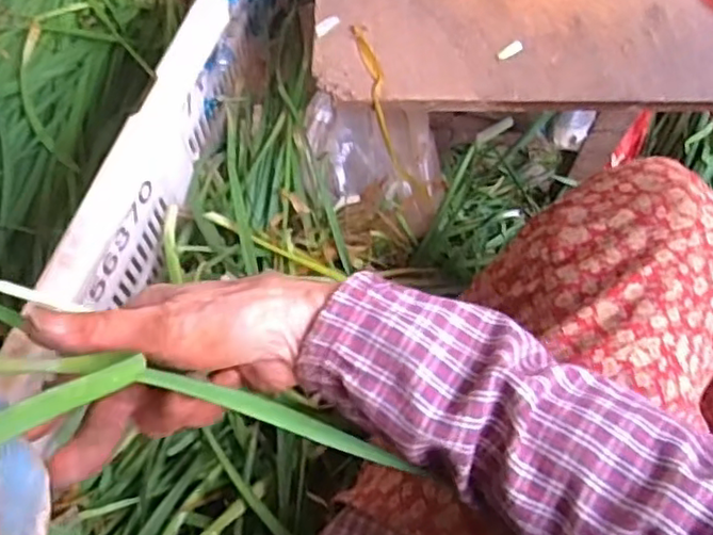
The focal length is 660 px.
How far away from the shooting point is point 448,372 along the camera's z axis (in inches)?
11.66

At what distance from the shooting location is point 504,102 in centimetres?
45.9

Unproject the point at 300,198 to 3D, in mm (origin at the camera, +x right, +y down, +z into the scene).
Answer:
(-50, -63, 596)

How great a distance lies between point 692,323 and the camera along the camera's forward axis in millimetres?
378

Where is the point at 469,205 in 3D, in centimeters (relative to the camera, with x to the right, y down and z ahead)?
(13.7, -7.6, 78.1)

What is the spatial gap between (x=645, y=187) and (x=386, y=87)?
0.621ft

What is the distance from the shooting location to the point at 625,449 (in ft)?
0.90

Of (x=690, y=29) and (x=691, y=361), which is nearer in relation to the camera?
(x=691, y=361)

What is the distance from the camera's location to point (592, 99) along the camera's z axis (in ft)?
1.48

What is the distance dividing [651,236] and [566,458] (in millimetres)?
166

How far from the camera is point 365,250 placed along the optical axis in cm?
58.6

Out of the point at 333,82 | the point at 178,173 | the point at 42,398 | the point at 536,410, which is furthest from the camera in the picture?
the point at 178,173

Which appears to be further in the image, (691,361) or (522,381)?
(691,361)

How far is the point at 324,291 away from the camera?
30.7cm

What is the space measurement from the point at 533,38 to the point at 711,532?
34.7 cm

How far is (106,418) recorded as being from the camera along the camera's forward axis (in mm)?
328

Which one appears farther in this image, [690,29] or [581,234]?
[690,29]

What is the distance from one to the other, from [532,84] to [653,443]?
0.27 metres

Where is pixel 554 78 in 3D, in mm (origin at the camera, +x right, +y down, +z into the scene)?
(144, -137, 455)

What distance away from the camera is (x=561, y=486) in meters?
0.28

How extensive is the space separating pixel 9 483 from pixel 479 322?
0.20m

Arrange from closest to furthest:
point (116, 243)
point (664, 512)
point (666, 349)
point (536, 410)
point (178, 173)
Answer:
point (664, 512), point (536, 410), point (666, 349), point (116, 243), point (178, 173)

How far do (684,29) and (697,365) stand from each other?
25.8cm
